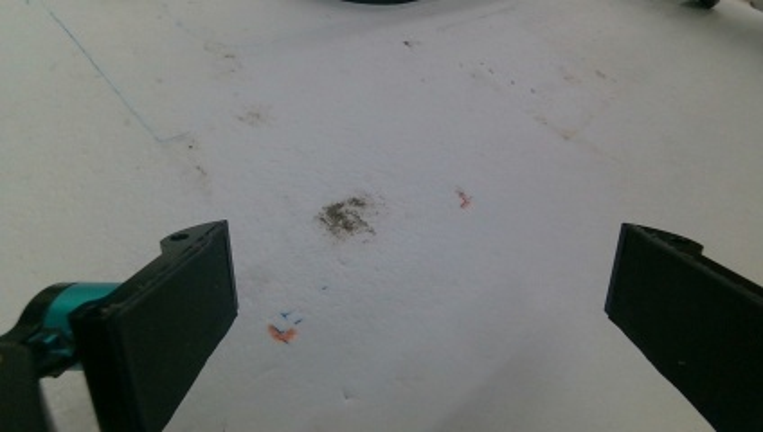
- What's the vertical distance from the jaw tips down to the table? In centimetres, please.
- 3.8 cm
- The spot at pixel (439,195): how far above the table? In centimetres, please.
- 0.0 cm
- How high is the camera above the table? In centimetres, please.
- 12.7 cm
